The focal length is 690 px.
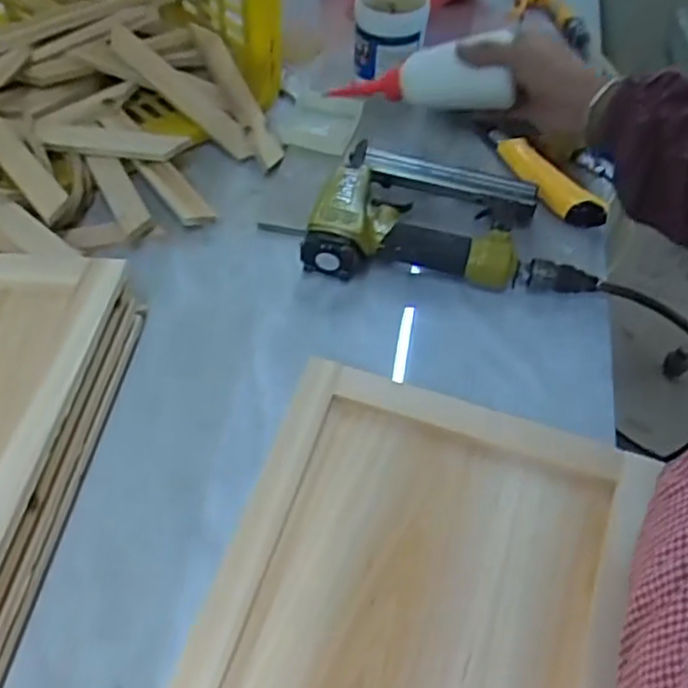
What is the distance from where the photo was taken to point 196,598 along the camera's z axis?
0.420 meters

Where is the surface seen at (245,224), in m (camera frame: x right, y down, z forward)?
(-0.091, -0.111, 0.640)

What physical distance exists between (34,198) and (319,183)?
0.251 metres

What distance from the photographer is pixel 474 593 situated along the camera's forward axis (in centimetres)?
42.0

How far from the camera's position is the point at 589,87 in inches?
24.06

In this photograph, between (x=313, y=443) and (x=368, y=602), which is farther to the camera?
(x=313, y=443)

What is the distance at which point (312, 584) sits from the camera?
0.418m

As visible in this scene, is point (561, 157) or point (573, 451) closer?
point (573, 451)

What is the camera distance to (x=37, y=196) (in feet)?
1.917

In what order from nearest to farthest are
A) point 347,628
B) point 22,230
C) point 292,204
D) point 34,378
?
point 347,628
point 34,378
point 22,230
point 292,204

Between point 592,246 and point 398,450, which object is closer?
point 398,450

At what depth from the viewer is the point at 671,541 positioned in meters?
0.317

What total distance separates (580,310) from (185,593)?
0.385m

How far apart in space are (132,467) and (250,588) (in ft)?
0.418

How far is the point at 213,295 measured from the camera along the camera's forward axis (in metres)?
0.599

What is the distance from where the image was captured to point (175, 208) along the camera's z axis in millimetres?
631

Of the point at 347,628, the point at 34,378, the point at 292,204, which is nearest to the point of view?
the point at 347,628

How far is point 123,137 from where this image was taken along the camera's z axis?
64.3 cm

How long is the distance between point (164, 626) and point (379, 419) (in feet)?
0.631

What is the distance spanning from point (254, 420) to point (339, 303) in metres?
0.133

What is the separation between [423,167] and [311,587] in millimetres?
384

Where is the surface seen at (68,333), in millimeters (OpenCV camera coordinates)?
(-188, -7, 473)

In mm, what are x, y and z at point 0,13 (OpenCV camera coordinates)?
(-394, -379, 792)
